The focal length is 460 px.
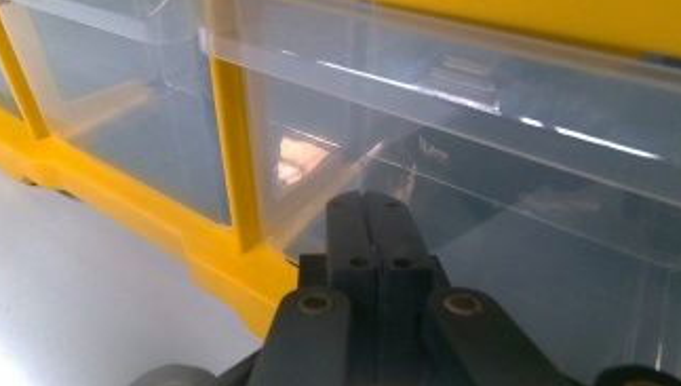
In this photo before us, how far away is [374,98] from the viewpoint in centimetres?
8.5

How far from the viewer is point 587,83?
0.066 m

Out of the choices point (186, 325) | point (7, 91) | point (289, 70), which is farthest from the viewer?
point (7, 91)

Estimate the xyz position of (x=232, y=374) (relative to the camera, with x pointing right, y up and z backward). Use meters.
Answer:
(-0.016, -0.026, -0.065)

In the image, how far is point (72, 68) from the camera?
161 mm

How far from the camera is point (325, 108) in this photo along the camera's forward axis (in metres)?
0.108

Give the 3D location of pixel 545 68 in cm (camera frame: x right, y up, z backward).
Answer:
(3.0, 1.8, -6.9)

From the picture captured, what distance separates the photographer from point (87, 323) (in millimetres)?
151

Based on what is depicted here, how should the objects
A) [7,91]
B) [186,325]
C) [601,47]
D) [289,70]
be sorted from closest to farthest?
1. [601,47]
2. [289,70]
3. [186,325]
4. [7,91]

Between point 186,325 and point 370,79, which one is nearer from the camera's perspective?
point 370,79

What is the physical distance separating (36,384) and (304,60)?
0.126 meters

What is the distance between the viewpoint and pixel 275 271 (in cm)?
14.0

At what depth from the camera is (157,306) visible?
15.8 cm

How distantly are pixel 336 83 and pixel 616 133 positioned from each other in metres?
0.047

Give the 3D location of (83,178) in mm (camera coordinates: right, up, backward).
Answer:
(-102, 6, -177)

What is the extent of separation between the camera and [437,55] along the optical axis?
75mm

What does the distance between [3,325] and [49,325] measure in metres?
0.016

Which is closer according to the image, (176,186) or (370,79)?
(370,79)

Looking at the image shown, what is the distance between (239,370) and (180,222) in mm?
102

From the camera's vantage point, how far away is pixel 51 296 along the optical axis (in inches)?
6.26

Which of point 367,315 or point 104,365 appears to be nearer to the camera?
point 367,315

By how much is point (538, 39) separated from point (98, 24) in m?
0.102

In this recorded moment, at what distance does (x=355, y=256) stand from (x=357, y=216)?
0.016 meters
